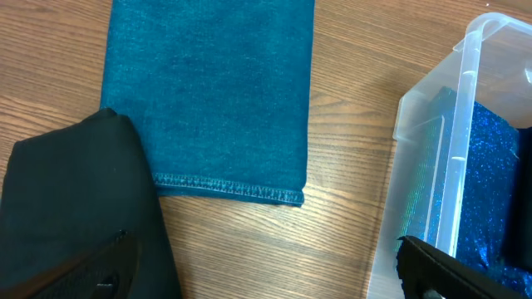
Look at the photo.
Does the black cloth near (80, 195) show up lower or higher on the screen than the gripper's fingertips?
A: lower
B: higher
B
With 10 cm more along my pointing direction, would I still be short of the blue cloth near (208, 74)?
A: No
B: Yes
B
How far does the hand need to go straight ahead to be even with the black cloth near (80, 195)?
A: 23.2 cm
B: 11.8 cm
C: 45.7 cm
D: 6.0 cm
B
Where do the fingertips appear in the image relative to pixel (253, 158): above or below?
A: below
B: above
A
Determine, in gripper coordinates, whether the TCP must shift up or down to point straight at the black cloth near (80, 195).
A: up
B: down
B
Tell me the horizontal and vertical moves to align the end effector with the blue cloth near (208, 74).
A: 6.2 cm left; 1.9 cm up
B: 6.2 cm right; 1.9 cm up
A
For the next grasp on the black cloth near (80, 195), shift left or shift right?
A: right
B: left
B
